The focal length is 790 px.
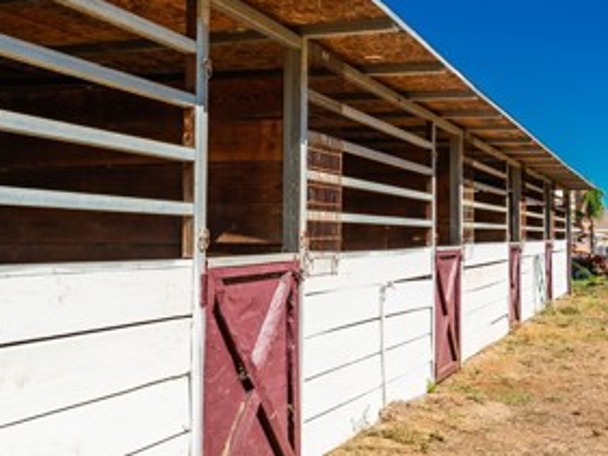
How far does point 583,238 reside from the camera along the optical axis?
121 feet

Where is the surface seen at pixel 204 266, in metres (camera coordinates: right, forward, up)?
(-0.54, 4.24, -0.21)

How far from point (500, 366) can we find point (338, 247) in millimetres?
4992

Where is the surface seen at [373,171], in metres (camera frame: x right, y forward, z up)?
(0.83, 9.74, 0.69)

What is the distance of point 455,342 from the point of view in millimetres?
9739

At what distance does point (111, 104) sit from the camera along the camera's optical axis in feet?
19.2

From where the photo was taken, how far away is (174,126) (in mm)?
5663

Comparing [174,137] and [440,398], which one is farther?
[440,398]

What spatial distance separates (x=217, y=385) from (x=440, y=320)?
16.5 feet

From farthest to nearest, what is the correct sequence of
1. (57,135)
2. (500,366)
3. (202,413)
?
1. (500,366)
2. (202,413)
3. (57,135)

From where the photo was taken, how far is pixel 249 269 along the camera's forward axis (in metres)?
4.74

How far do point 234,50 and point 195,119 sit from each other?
1.99m

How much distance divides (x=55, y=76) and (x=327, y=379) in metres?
3.21

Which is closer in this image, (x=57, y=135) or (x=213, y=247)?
(x=57, y=135)

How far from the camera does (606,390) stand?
29.4 feet

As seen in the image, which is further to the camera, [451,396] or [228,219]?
[451,396]

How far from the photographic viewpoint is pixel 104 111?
19.2ft

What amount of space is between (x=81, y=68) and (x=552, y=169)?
15.1 m

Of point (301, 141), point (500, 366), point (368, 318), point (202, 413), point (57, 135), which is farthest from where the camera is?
point (500, 366)

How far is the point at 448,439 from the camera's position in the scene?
6621 millimetres

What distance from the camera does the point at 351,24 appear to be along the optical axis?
5213 mm

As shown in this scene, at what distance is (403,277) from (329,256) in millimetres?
2049

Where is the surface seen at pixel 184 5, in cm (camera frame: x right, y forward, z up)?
(-72, 463, 134)
